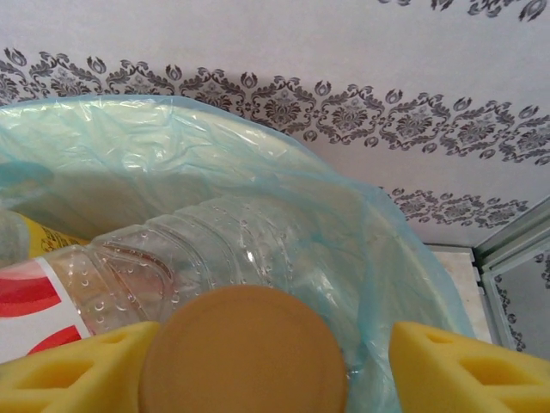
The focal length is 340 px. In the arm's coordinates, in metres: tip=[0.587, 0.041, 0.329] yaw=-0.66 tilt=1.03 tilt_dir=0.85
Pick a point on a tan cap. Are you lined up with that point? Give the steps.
Tan cap: pixel (243, 344)
Where the gripper would land, going straight down: (277, 338)
Gap right in the image: about -0.009 m
Gap up in the image: about -0.005 m
Image right, in the arm's axes = (cos(yaw), sin(yaw)) = (cos(-0.66), sin(-0.66)) = (0.790, -0.613)
Image up, in the arm's axes = (-sin(yaw), cos(yaw)) = (0.613, 0.790)
Move = gap right * image right + gap up * image up = -0.009 * (0.790, -0.613) + (-0.005) * (0.613, 0.790) = (-0.010, 0.002) m
Target = tip + move = (0.587, 0.041) + (-0.010, 0.002) = (0.577, 0.043) m
Distance to move = sqrt((-0.010)^2 + 0.002^2) = 0.010 m
Lined up (within 0.02 m)? 0.010 < 0.02, so yes
